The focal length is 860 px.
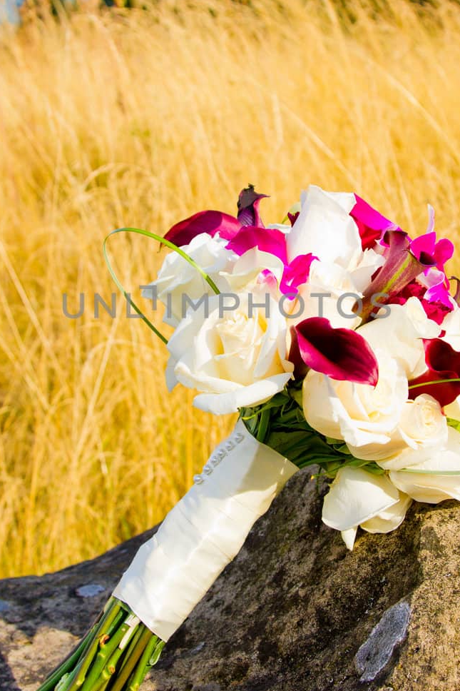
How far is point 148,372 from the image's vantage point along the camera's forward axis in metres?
2.54

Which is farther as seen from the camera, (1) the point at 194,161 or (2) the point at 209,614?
(1) the point at 194,161

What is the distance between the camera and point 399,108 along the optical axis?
391 cm

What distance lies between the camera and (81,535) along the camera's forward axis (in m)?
2.50

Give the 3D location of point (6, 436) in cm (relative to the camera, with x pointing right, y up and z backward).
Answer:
(-75, -30, -288)

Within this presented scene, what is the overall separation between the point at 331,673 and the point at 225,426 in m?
1.44

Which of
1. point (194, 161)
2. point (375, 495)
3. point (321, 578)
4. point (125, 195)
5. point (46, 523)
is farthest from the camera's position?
point (125, 195)

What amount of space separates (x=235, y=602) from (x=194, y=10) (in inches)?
196

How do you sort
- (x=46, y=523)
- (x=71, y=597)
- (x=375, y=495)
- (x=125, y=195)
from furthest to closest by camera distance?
(x=125, y=195) > (x=46, y=523) > (x=71, y=597) > (x=375, y=495)

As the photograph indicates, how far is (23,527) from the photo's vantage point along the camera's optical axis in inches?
99.9

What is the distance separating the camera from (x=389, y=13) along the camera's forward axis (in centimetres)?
648

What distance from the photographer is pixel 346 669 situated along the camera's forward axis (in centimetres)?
105

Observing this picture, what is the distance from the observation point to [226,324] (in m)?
0.99

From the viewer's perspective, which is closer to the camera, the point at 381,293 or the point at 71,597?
the point at 381,293

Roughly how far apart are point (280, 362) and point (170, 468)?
1.49m

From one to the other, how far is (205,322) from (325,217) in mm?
200

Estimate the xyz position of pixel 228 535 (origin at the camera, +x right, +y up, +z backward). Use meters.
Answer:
(0.00, -0.25, -1.13)

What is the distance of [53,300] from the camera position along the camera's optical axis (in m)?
3.11

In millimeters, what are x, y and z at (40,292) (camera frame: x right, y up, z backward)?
(-755, 212, -3390)

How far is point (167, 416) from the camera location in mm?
2491

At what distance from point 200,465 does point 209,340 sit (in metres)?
1.49

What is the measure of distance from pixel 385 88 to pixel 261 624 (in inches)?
137

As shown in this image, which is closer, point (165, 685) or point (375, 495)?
point (375, 495)
